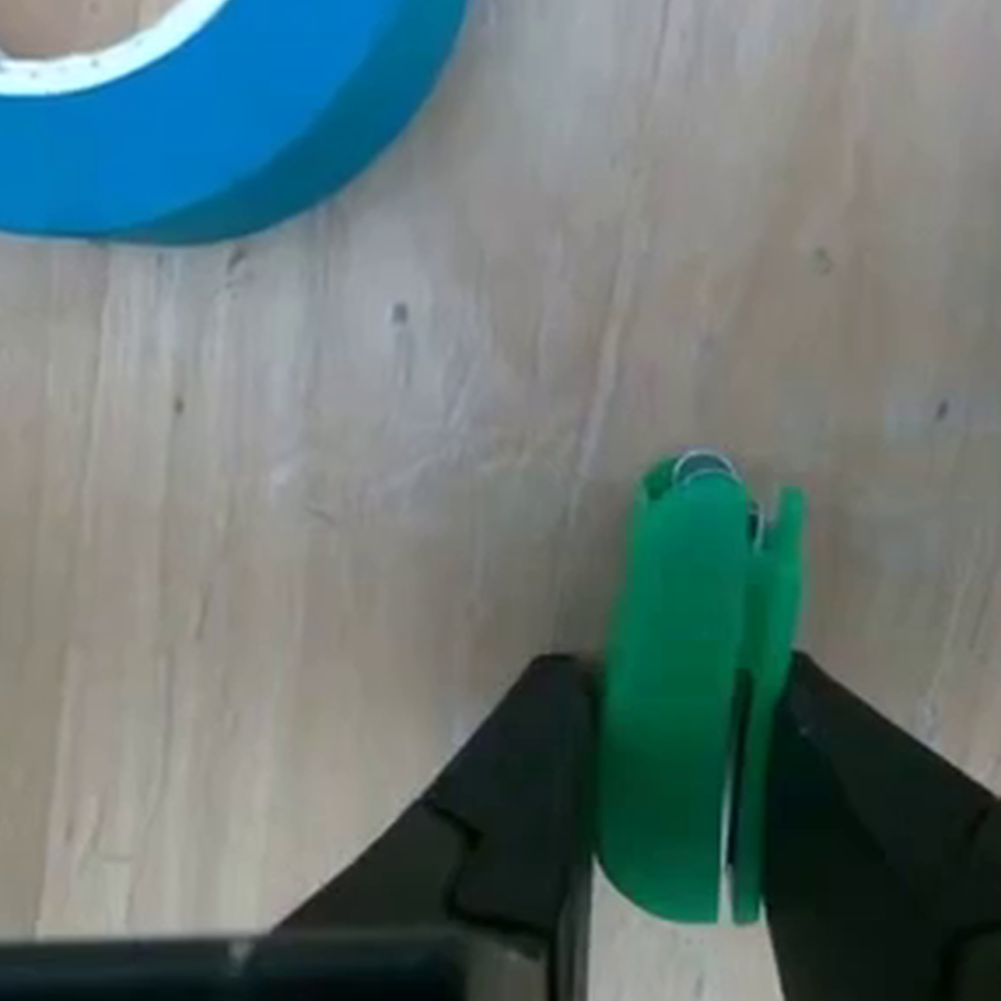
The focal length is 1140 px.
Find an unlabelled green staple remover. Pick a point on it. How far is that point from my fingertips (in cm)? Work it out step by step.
Where the fingertips would meet: at (663, 695), depth ≈ 11.0 cm
Unlabelled green staple remover: at (680, 698), depth ≈ 9.0 cm
Forward = object depth - fingertip depth = 9.0 - 11.0 = -2.0 cm
Right of the fingertips ≈ 0.0 cm
Down from the fingertips ≈ -0.3 cm
Total distance = √(forward² + right² + down²) = √((-2.0)² + 0.0² + (-0.3)²) = 2.0 cm
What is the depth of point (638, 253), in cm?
9.5
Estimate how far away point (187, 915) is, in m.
0.11
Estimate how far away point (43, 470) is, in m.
0.10
